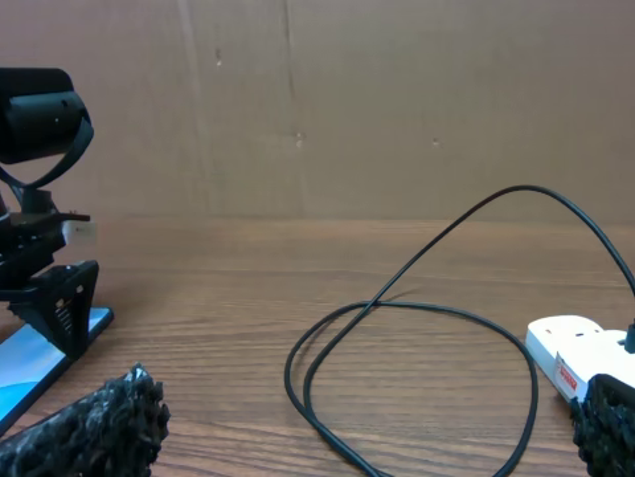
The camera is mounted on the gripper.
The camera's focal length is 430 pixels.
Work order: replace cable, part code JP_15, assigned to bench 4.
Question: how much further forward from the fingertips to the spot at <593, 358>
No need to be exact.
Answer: 157 millimeters

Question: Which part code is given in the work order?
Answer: The part code given in the work order is JP_15.

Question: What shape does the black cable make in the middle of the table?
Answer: The black cable curves around into a large, rounded loop that crosses over itself.

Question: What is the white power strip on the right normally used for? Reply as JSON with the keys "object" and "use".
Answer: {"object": "power strip", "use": "supplying electricity to plugged-in devices"}

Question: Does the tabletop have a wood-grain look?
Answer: Yes, it does.

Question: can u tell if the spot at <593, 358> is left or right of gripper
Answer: Right

